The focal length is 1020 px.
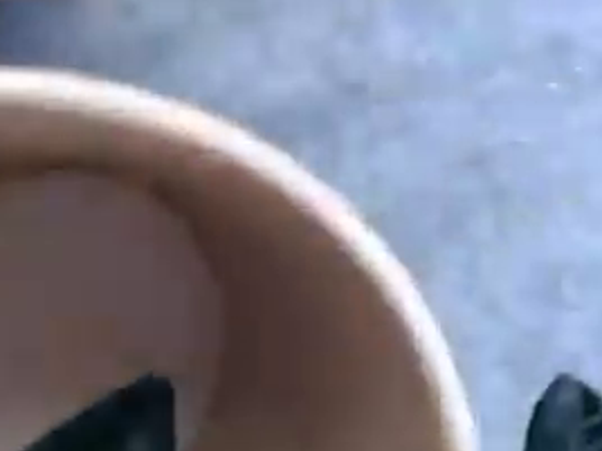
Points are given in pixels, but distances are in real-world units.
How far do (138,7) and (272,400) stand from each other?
0.227ft

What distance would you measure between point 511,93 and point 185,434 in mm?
82

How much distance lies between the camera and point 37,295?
166 millimetres

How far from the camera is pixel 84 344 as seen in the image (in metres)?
0.168

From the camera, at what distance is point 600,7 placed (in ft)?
0.608

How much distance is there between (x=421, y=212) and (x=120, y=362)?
5.9cm

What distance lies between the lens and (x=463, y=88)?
0.599ft

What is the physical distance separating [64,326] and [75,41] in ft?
0.156

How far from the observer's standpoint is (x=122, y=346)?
17.0 centimetres

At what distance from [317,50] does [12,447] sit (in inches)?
3.34

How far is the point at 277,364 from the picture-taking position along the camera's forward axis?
14.6cm

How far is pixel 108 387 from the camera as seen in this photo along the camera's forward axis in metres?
0.170

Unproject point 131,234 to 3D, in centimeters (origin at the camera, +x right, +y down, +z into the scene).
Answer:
(-2.8, 0.2, 16.8)

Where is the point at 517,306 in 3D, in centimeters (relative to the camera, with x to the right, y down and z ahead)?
(3.8, 1.4, 18.6)

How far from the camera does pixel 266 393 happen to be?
15.0 centimetres

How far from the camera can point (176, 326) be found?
0.561ft

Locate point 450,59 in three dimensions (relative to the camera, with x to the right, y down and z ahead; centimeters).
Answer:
(2.6, -2.9, 18.2)

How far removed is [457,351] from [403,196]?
29mm
